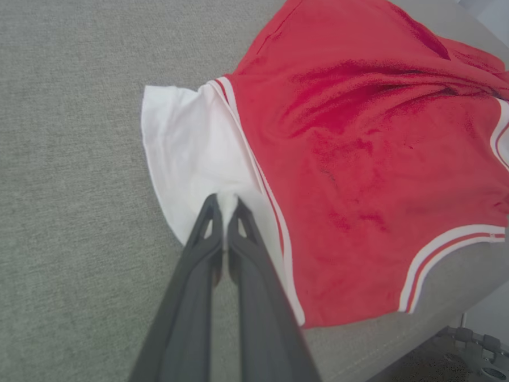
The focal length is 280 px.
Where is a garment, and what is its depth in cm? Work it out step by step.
Position in the image: (360, 131)
Edges: (256, 38), (432, 266)
Size in pixels = √((432 - 256)² + (266 - 38)²) = 288 px
Physical size ≈ 23.1 cm
Depth = focal length · physical size / size in pixels = 280 · 23.1 / 288 = 22.5 cm
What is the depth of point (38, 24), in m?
0.203
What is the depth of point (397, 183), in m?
0.215
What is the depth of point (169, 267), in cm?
15.7
